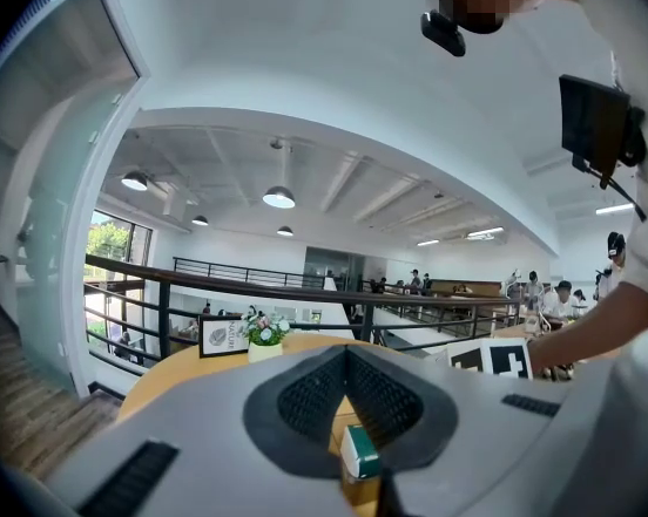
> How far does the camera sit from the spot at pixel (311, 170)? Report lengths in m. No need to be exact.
3.72 meters.
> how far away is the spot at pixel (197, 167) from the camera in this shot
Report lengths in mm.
3421 millimeters.
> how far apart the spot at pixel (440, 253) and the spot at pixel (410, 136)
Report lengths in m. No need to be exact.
5.24 meters.
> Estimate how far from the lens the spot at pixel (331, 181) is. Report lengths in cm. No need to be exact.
402 centimeters.
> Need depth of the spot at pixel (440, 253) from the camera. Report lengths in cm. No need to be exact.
522 centimeters.
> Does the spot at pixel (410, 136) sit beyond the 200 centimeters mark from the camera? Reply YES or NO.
NO.
